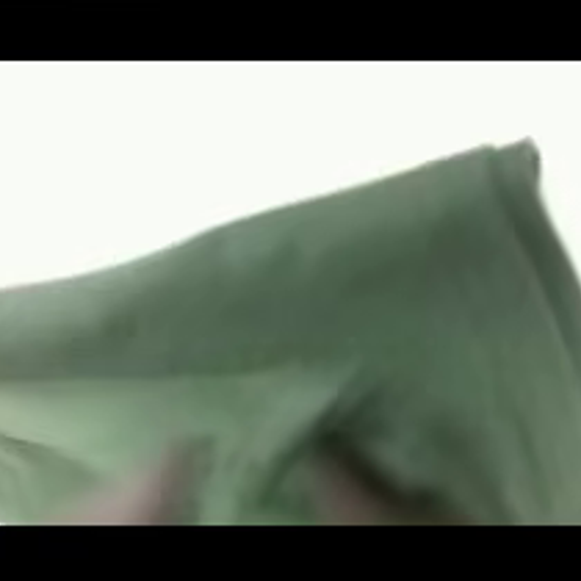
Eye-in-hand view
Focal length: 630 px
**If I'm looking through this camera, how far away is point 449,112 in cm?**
18.0

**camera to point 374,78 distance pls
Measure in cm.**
19.2

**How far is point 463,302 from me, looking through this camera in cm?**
17.5

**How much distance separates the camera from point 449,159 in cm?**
17.6

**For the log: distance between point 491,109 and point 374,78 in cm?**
3.7

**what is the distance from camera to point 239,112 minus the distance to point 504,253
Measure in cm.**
5.4

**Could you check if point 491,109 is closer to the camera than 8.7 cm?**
no

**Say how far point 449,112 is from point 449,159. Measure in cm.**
1.4

